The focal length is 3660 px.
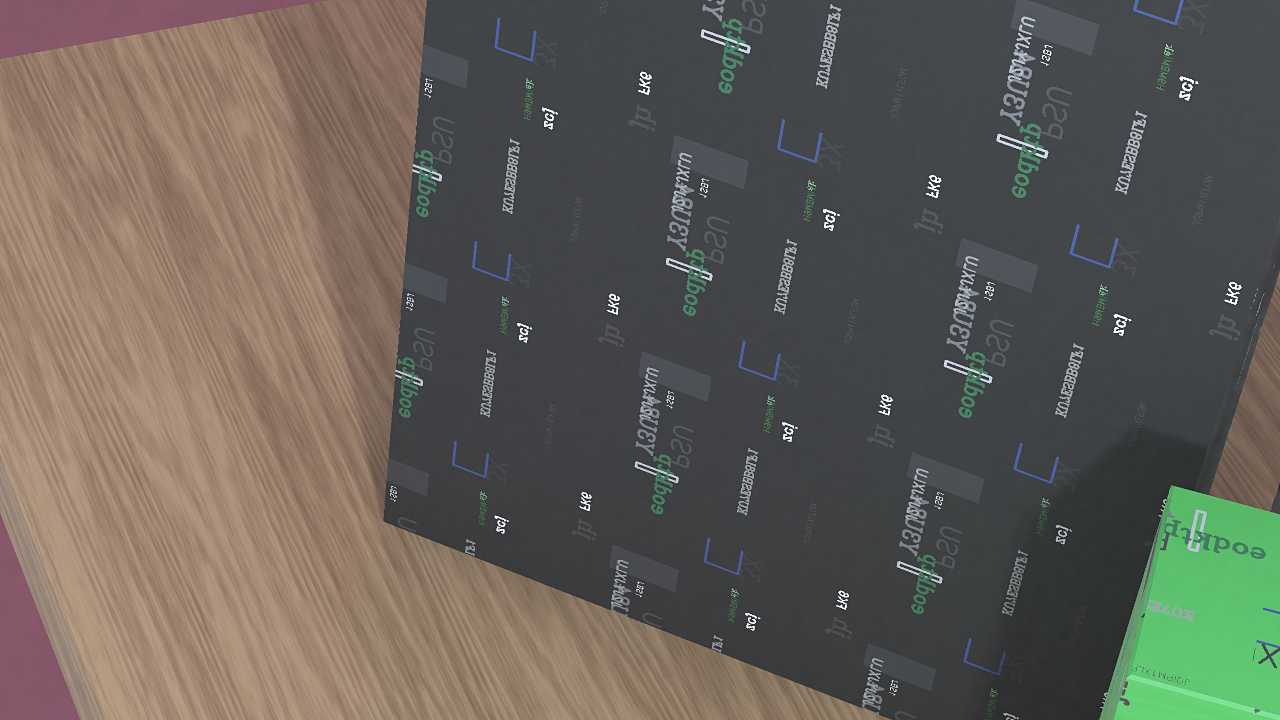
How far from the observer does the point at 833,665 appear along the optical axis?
1013 mm

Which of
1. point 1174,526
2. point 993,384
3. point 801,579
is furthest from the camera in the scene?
point 801,579

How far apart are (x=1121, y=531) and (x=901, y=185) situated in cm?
11.4

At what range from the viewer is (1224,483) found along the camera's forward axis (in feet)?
3.60

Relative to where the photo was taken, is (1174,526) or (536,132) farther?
(536,132)

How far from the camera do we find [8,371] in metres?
1.08

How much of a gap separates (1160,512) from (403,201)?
1.030 ft

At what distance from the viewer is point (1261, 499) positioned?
1095mm

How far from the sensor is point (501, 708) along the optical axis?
1.01 meters

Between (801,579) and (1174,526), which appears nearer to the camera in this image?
(1174,526)

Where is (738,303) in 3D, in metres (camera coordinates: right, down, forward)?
(0.025, -0.014, 0.938)

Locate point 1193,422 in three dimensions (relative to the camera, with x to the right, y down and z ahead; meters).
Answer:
(0.136, 0.015, 0.903)

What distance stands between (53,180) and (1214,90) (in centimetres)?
43.4

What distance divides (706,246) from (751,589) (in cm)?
12.0

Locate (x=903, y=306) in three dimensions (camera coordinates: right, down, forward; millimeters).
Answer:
(66, -13, 916)

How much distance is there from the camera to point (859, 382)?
0.94m

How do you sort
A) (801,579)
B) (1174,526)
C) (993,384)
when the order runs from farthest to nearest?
(801,579)
(993,384)
(1174,526)

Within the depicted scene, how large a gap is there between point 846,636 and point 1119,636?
81 mm

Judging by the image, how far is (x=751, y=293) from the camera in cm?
93.4

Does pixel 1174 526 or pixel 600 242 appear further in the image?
pixel 600 242

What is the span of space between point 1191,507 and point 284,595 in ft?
0.94

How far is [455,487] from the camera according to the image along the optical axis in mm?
1028

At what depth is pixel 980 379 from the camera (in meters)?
0.92
